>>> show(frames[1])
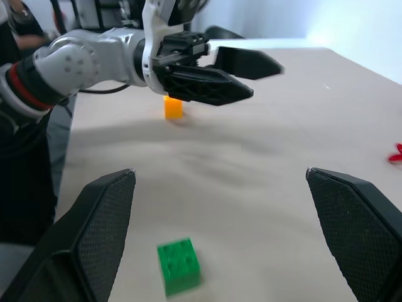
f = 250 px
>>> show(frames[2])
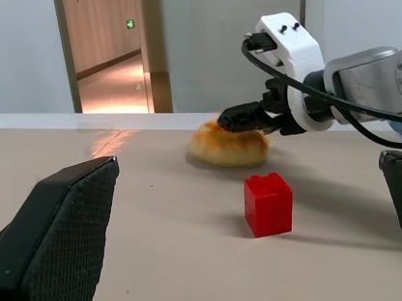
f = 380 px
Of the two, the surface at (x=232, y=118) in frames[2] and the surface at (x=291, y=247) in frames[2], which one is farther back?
The surface at (x=232, y=118) in frames[2]

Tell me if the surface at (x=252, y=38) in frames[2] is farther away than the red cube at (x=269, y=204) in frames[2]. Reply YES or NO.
YES

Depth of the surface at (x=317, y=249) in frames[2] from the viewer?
0.279 metres

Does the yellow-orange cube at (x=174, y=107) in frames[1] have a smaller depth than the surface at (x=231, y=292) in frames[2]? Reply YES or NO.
NO

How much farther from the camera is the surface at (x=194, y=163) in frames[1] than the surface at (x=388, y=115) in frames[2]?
0.065 metres

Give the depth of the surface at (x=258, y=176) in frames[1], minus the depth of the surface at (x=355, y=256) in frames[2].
0.060 metres

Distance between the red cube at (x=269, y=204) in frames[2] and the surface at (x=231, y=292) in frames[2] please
0.074 metres

